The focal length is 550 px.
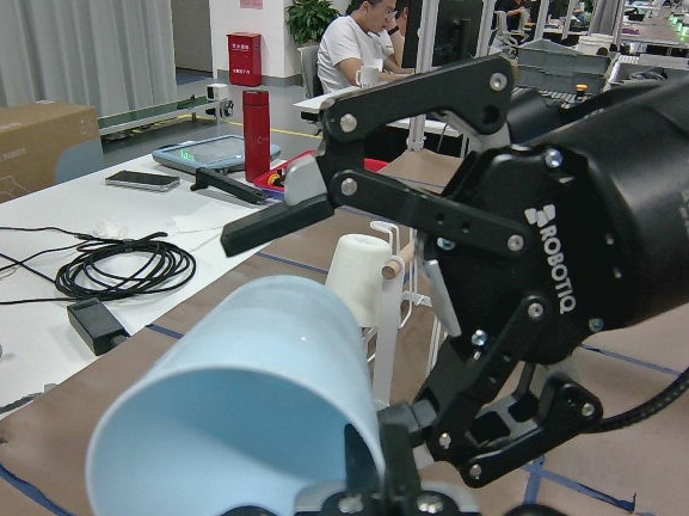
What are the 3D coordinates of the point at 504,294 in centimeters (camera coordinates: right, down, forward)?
(5.5, 1.3, 19.0)

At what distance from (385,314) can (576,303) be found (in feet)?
1.098

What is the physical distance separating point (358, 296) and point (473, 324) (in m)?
0.357

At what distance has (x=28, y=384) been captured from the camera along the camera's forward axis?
0.692 metres

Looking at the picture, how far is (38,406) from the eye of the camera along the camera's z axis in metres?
0.552

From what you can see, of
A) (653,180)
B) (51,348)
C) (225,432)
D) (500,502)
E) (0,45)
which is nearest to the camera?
(653,180)

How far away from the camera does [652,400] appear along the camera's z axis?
0.230 metres

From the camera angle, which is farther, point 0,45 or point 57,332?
point 0,45

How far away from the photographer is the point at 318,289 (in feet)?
0.678

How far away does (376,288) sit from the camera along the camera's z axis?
0.543 meters

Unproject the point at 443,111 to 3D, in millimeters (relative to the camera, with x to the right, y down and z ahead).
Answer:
(31, -46, 173)

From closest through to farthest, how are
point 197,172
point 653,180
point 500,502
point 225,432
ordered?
1. point 653,180
2. point 225,432
3. point 500,502
4. point 197,172

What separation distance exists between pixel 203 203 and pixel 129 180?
225mm

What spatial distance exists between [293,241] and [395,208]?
2.486 ft

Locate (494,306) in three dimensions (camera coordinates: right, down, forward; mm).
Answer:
(52, 17, 191)

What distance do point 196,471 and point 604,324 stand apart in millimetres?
148

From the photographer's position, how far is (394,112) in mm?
168

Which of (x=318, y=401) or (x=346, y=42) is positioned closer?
(x=318, y=401)

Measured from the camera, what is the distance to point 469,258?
0.608 ft

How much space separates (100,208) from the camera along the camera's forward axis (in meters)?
1.192

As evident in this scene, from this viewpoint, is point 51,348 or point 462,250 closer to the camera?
point 462,250

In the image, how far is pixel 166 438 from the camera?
0.176 m

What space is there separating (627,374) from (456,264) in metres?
0.575
